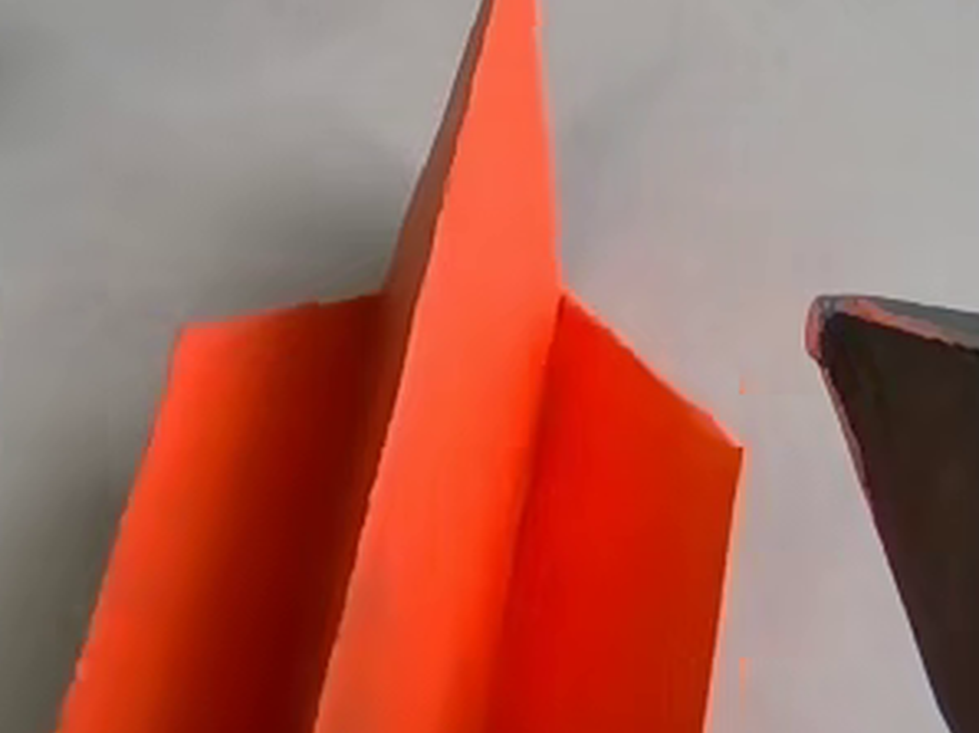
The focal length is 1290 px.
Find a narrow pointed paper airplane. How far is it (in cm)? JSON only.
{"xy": [395, 662], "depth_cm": 10.1}
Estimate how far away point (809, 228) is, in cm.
17.6
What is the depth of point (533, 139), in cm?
13.7
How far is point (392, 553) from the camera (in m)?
0.101
